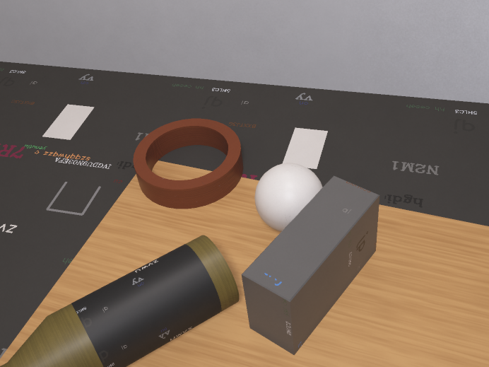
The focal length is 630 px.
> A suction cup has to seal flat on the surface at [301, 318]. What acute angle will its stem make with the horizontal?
0°
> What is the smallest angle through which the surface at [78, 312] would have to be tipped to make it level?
6°
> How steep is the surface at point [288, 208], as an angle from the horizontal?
63°
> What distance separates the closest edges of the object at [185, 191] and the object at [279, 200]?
3.8 cm
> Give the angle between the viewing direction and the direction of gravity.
47°
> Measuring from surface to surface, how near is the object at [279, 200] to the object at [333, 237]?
0.7 cm
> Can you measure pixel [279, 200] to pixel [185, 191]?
9.5 cm
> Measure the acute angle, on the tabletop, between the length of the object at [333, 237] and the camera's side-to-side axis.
52°
